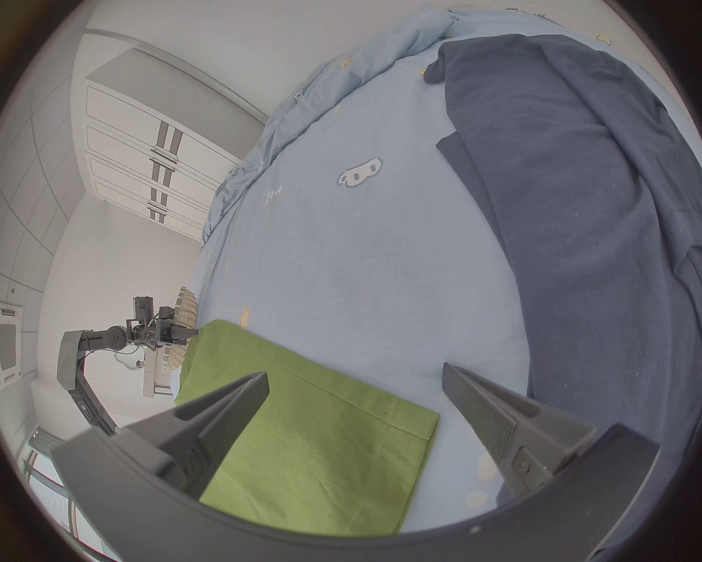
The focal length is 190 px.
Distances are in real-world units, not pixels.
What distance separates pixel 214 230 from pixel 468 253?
1137 millimetres

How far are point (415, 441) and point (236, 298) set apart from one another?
1.048 ft

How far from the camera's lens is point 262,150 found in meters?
0.480

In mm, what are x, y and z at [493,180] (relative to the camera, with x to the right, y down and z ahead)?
(86, -60, 88)

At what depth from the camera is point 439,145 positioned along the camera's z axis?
12.6cm

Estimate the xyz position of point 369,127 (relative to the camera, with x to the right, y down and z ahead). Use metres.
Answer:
(0.025, -0.197, 0.201)

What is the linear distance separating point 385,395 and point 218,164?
158.8cm

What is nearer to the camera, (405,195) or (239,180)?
(405,195)

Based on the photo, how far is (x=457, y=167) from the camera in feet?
0.363

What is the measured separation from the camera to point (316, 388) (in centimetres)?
11.8

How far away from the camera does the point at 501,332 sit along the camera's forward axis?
0.239ft

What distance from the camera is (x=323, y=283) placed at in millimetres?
161

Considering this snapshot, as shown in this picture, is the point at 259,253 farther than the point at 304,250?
Yes

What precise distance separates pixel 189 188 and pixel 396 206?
1.859m

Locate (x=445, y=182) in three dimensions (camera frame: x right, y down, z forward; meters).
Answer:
(0.067, -0.070, 0.116)

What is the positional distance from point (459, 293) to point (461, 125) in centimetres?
13.7

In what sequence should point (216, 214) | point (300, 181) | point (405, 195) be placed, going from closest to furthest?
point (405, 195) → point (300, 181) → point (216, 214)

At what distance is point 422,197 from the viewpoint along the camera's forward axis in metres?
0.124

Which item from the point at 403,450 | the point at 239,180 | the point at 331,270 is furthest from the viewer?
the point at 239,180

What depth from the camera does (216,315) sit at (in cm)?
35.1

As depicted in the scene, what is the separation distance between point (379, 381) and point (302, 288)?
0.360ft

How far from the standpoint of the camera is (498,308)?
3.02 inches

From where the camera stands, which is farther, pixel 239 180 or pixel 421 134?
pixel 239 180
